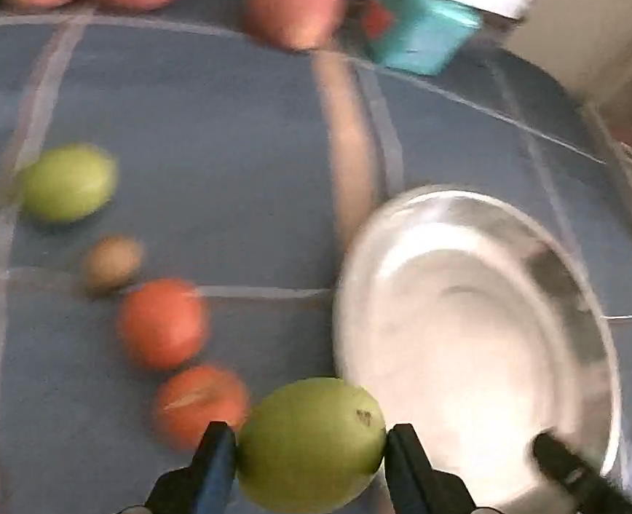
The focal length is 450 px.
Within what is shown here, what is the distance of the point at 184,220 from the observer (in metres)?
0.23

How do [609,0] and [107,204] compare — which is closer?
[107,204]

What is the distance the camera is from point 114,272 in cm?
19.0

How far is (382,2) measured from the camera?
350 millimetres

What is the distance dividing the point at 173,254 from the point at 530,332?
0.25m

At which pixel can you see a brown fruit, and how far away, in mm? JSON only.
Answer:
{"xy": [112, 263], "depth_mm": 190}

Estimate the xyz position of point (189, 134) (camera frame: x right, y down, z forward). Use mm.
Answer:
(-75, -76, 258)

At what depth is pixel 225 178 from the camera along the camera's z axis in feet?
0.83

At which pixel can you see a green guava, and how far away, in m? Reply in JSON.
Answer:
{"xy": [309, 443], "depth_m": 0.102}

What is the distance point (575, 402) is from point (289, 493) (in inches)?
10.58

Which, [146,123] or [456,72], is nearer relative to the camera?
[146,123]

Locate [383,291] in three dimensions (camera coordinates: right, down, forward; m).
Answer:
(0.039, 0.020, 0.258)

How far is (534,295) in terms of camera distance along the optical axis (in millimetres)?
311

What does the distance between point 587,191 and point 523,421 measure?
0.31 metres

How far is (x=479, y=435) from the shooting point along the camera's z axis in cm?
24.2

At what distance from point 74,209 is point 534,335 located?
12.10 inches

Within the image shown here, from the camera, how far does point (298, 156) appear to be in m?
0.28

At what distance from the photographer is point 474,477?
0.23m

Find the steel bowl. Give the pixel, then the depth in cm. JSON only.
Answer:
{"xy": [472, 341], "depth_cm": 27.3}

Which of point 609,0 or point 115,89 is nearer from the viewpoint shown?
point 115,89
